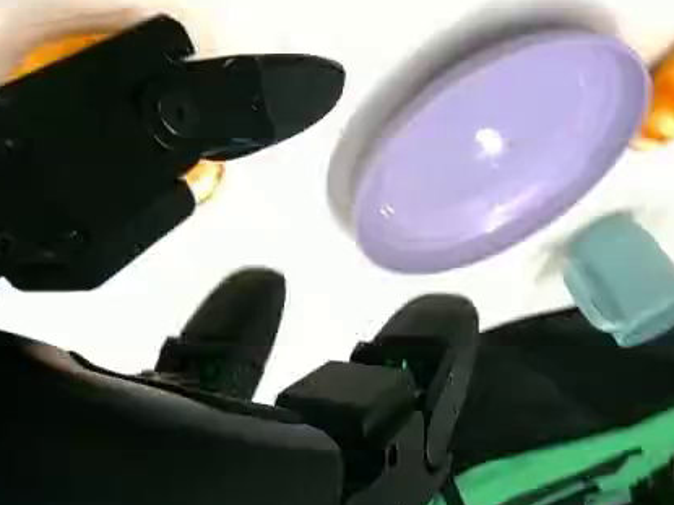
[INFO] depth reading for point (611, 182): 19.5 in
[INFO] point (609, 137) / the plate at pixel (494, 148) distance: 3.2 in
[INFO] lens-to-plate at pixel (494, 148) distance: 15.6 in
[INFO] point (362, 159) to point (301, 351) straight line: 7.9 in
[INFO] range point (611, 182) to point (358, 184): 10.1 in
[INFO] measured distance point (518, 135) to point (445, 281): 6.3 in
